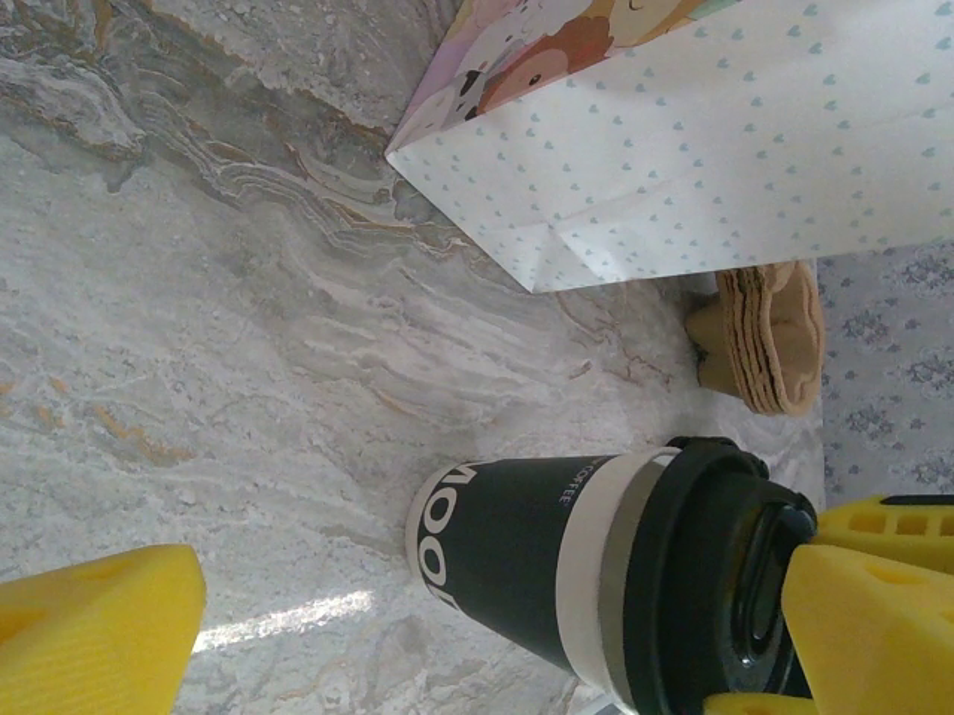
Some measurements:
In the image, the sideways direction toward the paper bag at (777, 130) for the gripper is right.
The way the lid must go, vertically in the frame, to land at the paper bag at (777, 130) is up.
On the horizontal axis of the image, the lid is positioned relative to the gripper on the right.
